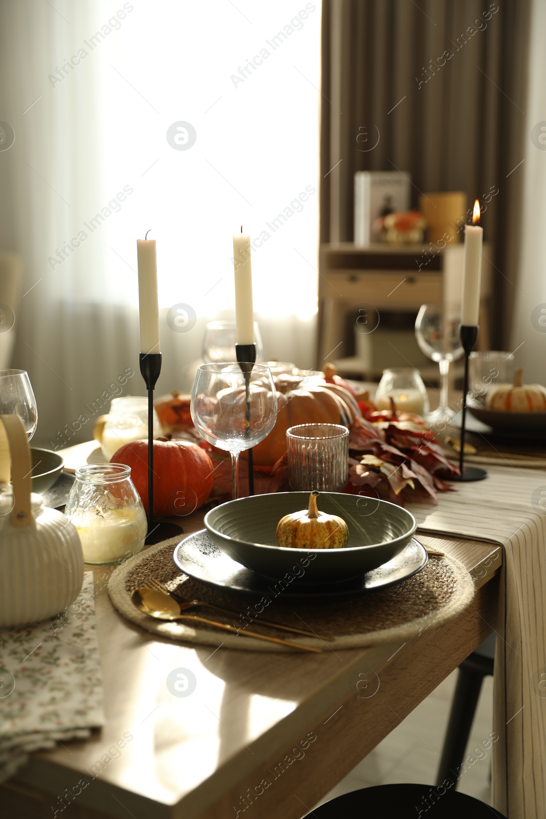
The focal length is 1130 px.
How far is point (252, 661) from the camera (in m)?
1.047
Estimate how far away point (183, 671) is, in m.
1.031
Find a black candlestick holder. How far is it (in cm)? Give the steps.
Position in the image: (467, 347)
Edges: (466, 482), (467, 324)
Span in the image = sqrt((467 - 466)**2 + (482 - 324)**2) = 158 px
Physical span ~ 22.7 cm
Distance from the camera = focal length * physical span / span in the image = 1130 * 22.7 / 158 = 162.3 cm
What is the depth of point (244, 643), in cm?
106.3
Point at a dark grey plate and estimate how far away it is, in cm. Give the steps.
Position in the image: (254, 583)
Edges: (177, 566), (416, 573)
Span in the image = sqrt((416 - 177)**2 + (573 - 566)**2) = 239 px
Physical span ~ 24.6 cm
Distance from the camera = focal length * physical span / span in the image = 1130 * 24.6 / 239 = 116.3 cm
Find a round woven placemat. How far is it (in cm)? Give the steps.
Position in the image: (319, 618)
Edges: (113, 601), (462, 608)
Span in the image = sqrt((462 - 113)**2 + (608 - 601)**2) = 349 px
Physical span ~ 34.9 cm
Distance from the camera = focal length * physical span / span in the image = 1130 * 34.9 / 349 = 113.0 cm
